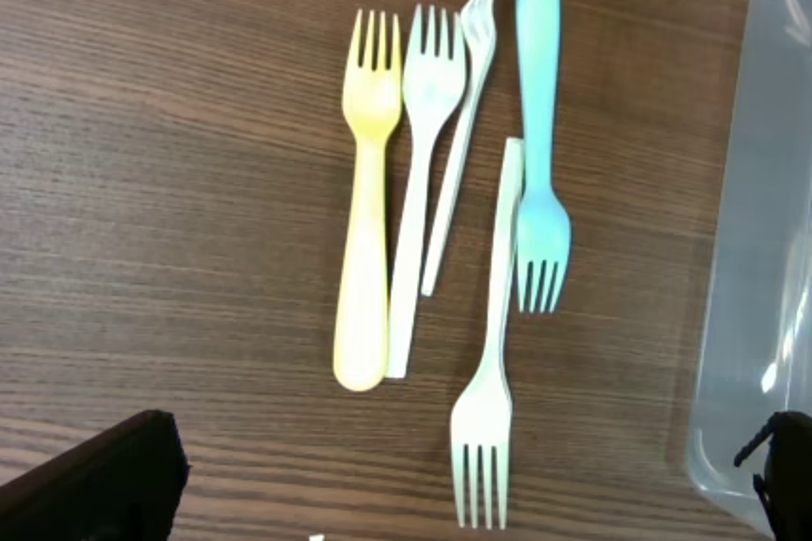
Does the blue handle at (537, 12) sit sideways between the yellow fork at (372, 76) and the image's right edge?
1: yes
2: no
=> 1: yes
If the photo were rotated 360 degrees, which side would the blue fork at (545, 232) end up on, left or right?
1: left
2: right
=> 2: right
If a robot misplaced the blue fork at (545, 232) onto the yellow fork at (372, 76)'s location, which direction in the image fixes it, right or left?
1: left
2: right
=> 2: right
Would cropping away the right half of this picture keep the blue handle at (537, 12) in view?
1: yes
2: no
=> 2: no
